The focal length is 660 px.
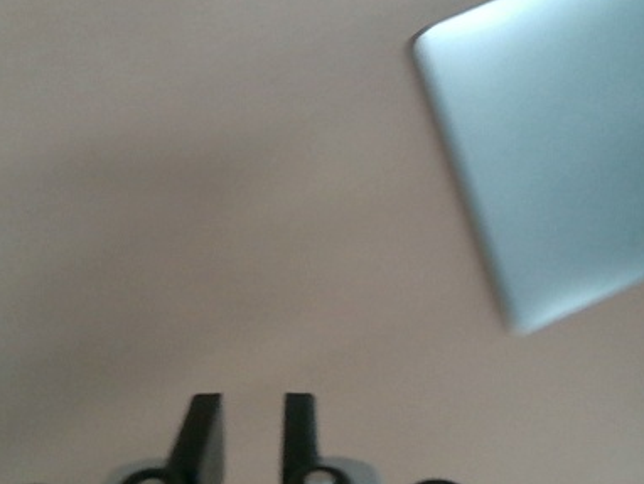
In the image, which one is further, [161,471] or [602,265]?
[602,265]

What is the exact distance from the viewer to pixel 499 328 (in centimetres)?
45.5

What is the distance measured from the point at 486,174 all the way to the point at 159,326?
0.744 ft

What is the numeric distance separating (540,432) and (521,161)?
0.20 metres

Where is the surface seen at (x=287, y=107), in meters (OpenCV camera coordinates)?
(-0.021, -0.081, 0.386)

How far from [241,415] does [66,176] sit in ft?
0.63

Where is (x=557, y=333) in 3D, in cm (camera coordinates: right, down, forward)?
(16.2, 6.2, 46.4)

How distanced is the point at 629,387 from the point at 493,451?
0.11 m

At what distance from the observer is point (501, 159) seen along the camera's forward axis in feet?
1.36

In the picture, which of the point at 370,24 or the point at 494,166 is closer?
the point at 370,24

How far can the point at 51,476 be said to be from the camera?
1.407 feet

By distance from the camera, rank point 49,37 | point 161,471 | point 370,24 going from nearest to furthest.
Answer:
point 161,471 < point 49,37 < point 370,24

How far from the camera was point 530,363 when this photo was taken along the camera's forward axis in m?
0.47

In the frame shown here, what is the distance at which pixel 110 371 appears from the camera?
0.41 m

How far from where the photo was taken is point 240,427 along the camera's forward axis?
0.44m

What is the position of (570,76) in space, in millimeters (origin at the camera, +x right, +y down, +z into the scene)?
(155, -103, 405)

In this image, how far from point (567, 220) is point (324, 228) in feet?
0.53

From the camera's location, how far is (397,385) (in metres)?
0.45

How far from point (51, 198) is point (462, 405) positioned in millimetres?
305

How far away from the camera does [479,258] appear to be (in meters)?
0.44

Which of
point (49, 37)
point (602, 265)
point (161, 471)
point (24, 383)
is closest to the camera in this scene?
point (161, 471)

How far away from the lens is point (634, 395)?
491 millimetres

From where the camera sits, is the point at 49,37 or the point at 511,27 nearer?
the point at 49,37
